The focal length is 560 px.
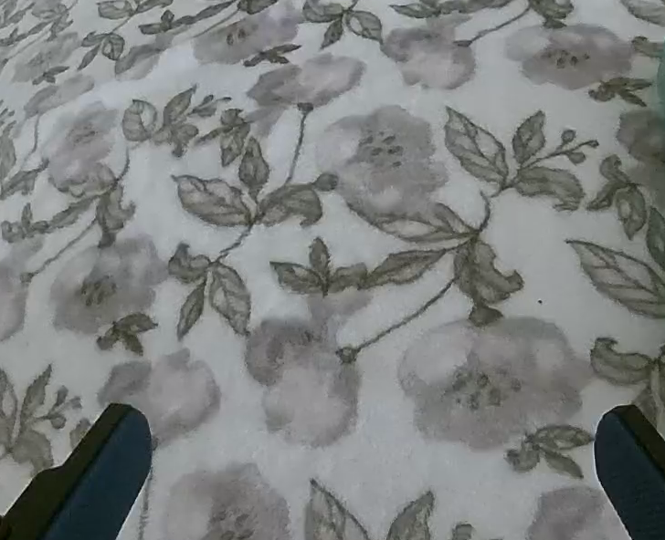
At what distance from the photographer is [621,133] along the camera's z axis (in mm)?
258

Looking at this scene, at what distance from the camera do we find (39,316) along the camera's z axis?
0.291 m

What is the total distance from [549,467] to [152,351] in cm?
18.8

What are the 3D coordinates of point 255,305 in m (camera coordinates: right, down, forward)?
(-0.036, 0.017, 0.263)

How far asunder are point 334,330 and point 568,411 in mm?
106

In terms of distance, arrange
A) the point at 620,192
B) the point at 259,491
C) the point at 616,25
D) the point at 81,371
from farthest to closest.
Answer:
1. the point at 616,25
2. the point at 81,371
3. the point at 620,192
4. the point at 259,491

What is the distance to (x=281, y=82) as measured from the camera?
0.326 meters

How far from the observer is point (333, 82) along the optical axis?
1.042 feet

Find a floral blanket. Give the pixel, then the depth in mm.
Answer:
(279, 173), 294 mm

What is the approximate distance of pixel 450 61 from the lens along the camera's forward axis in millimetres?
305

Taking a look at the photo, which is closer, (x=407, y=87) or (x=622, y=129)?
(x=622, y=129)

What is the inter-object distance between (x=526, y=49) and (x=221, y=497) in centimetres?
28.7

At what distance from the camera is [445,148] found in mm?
278

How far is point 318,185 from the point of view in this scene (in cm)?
28.5

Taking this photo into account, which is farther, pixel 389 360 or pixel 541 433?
pixel 389 360

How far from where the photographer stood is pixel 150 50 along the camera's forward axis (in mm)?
381

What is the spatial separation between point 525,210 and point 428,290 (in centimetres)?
6.1

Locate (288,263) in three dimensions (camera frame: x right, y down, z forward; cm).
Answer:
(-2.1, -0.3, 26.9)
